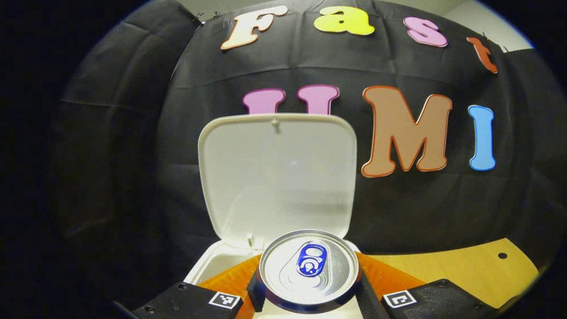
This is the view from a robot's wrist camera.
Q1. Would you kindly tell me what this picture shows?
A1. A fisheye view shows a gripper with orange fingers holding a silver-topped can with a blue tab in front of an open white bin, with colourful letters on a black cloth behind.

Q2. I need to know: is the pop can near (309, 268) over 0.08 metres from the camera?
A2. Yep

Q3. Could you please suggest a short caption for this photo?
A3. A gripper holds a drink can by an open white bin.

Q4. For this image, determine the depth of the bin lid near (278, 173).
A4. 0.22 metres

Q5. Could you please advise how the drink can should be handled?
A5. Grip it gently but securely around its sides and keep it upright, so that it isn't crushed or dropped.

